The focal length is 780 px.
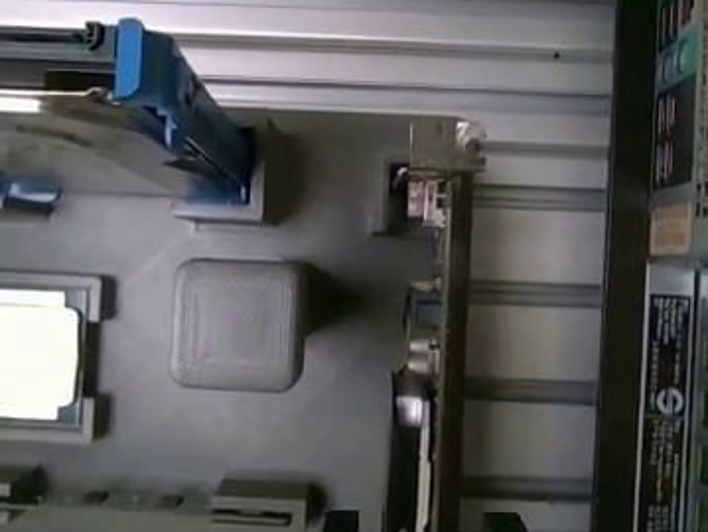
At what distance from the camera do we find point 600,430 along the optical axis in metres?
0.299

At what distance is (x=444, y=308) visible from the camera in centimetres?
23.8

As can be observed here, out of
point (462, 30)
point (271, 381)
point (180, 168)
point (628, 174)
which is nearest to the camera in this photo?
point (271, 381)

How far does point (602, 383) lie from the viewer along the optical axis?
299 mm

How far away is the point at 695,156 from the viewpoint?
0.259m

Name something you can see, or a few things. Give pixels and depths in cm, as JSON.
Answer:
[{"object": "grey fixture", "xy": [144, 426], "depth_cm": 31.3}, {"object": "gpu", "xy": [434, 406], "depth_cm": 24.0}, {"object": "grey holder", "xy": [322, 426], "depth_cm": 31.3}]

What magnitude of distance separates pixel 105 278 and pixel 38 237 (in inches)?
1.28

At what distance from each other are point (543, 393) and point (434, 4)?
0.546 feet

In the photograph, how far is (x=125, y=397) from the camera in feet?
1.027

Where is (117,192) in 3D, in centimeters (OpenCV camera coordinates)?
(-9.3, -2.9, 30.4)

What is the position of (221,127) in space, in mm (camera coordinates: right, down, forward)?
(-40, -42, 234)

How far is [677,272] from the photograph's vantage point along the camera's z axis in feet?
0.974

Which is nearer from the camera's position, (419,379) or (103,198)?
(419,379)

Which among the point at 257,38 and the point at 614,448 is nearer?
the point at 614,448

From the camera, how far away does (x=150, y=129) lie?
187mm

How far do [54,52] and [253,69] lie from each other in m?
0.162

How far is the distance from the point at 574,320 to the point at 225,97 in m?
0.171

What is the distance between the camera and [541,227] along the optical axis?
318 millimetres
